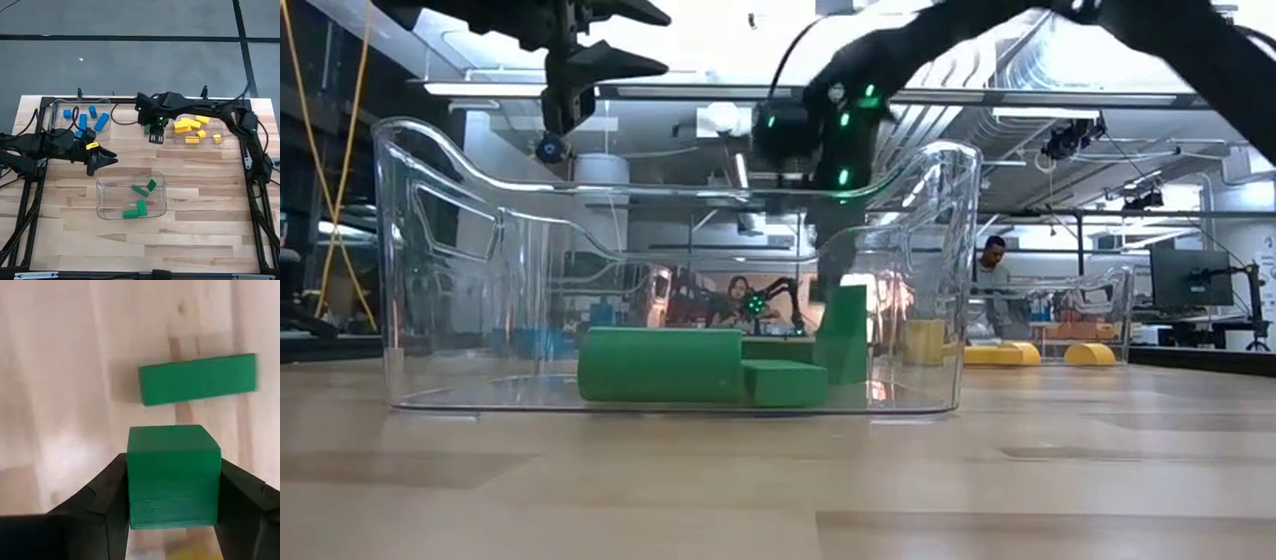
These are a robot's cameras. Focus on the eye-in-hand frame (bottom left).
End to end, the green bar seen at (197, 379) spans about 75 mm.
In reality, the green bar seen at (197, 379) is 24 mm wide.
